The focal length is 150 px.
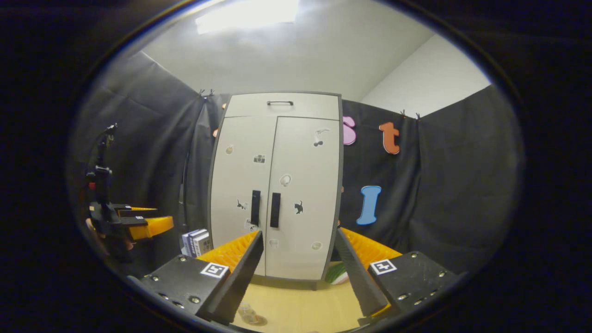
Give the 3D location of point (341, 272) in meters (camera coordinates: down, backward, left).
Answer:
(0.653, -0.614, -0.251)

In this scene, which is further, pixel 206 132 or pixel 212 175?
pixel 206 132

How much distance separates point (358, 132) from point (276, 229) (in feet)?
2.79

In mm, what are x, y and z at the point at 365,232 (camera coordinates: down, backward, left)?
(493, -869, -476)

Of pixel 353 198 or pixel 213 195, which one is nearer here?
pixel 213 195

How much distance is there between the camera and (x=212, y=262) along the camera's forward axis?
0.08 m

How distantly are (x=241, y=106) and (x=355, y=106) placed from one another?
2.720ft

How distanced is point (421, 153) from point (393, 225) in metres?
0.69

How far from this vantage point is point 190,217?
73.7 cm

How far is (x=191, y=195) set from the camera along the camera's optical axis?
0.76 metres

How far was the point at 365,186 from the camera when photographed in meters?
0.90

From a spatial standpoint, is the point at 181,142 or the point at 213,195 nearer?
the point at 213,195

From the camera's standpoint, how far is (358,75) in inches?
65.50

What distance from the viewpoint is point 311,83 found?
79.14 inches

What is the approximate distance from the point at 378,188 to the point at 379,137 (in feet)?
1.35

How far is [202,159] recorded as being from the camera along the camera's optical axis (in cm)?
80.6

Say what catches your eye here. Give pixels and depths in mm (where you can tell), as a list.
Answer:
- small clear bottle (249, 313)
- pale cabinet (245, 185): 544 mm

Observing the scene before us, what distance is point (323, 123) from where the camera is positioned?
1.880ft
